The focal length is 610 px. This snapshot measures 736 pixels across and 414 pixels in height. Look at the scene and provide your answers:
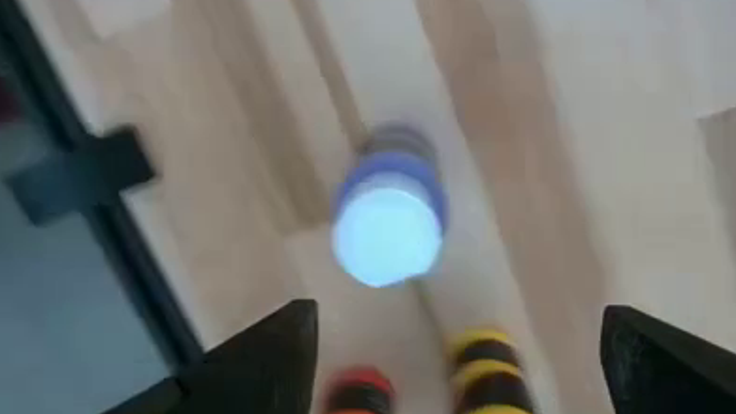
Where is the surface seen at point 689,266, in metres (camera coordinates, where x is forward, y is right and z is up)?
(0.251, 0.137, -0.025)

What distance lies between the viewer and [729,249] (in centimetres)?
24.8

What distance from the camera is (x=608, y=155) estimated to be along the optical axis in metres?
0.241

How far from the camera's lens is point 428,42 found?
0.773 ft

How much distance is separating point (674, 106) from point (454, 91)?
0.087 m

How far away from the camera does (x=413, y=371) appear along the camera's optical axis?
0.272m

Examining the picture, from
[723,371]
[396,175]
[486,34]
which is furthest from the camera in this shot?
[486,34]

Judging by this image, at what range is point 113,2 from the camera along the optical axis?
24.0 centimetres

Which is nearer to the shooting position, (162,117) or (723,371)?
(723,371)

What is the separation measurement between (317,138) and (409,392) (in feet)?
0.396

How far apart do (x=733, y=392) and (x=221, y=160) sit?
0.215m

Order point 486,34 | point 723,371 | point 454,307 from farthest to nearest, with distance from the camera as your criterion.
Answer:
point 454,307 > point 486,34 > point 723,371

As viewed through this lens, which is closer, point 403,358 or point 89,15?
point 89,15

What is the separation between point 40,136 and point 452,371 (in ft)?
0.650

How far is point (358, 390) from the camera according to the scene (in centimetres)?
25.8

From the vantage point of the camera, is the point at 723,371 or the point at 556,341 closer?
the point at 723,371

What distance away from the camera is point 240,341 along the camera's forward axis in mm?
89

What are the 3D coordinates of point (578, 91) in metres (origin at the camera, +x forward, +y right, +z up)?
(0.236, 0.082, 0.045)

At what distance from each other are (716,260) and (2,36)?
0.301 m

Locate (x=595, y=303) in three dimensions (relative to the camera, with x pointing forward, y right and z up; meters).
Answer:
(0.258, 0.098, -0.042)

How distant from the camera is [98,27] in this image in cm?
24.3

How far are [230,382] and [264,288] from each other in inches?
7.66

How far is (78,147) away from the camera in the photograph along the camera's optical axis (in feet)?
0.826
